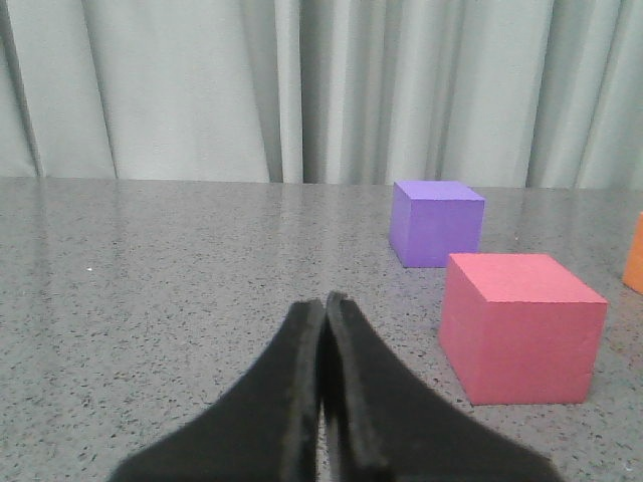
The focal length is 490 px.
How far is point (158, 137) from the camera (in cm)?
63.8
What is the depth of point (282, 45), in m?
0.61
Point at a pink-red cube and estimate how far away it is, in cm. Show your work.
Pixel: (520, 328)
Opposite edges: (440, 328), (601, 330)
Size in the image = sqrt((601 - 440)**2 + (330 - 328)**2) = 161 px
Physical size ~ 8.6 cm
Distance from the camera = focal length * physical size / size in the image = 490 * 8.6 / 161 = 26.2 cm
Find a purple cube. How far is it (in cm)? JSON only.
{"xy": [436, 215], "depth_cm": 39.7}
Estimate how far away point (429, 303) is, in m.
0.35
